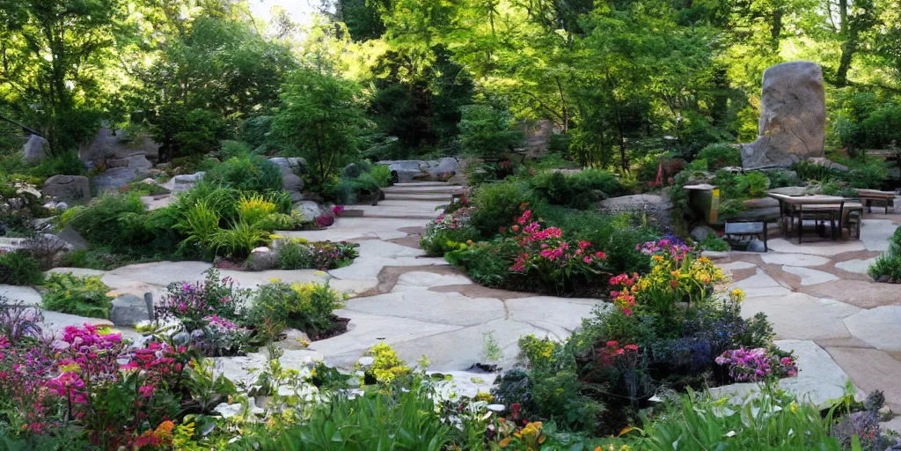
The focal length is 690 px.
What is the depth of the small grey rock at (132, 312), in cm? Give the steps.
Edge pixels: (109, 311), (148, 311)
True size ≈ 28.3 cm
Size in the image = 148 - 109 = 39 px
Distance from the camera = focal length · true size / size in the image = 690 · 28.3 / 39 = 500.7 cm
